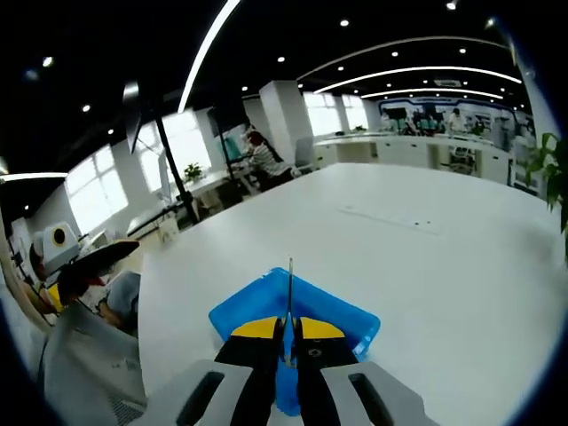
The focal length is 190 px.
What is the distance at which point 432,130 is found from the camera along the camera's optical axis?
3216 millimetres

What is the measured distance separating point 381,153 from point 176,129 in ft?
13.388

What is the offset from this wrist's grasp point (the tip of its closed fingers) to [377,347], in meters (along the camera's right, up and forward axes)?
(0.101, -0.077, 0.038)

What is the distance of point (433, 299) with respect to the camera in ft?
0.611

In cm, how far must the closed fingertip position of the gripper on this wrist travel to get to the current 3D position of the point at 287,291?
14.0

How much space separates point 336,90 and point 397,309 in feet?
21.293

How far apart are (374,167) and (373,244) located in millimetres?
685

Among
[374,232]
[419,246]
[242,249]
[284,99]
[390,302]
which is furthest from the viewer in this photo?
[284,99]

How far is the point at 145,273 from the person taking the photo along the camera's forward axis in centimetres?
44.0

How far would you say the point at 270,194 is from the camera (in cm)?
80.8

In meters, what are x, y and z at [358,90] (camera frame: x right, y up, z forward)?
(2.393, 4.588, 4.671)

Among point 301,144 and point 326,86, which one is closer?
point 301,144

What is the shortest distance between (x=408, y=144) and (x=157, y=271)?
2680 mm

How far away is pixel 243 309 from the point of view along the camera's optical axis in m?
0.234

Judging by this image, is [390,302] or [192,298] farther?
[192,298]

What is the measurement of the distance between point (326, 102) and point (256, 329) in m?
6.125

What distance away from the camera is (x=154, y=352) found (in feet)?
0.644

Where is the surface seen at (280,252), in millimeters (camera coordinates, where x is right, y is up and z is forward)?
(-12, -54, 394)

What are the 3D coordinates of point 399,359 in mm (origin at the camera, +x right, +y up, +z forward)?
(125, -147, 138)

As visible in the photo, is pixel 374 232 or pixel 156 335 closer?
pixel 156 335

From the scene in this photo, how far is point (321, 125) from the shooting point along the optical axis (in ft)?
15.621

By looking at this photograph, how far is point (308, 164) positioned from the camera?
89.42 inches

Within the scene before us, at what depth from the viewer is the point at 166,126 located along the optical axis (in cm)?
306.2

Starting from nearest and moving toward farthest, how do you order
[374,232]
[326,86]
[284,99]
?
1. [374,232]
2. [284,99]
3. [326,86]

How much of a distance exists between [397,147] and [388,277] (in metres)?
2.462

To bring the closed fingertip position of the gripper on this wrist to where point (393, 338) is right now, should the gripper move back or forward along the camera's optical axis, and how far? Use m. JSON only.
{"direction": "forward", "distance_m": 0.040}

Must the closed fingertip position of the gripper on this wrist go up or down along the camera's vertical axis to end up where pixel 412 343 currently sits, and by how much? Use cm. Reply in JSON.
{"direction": "down", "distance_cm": 7.4}
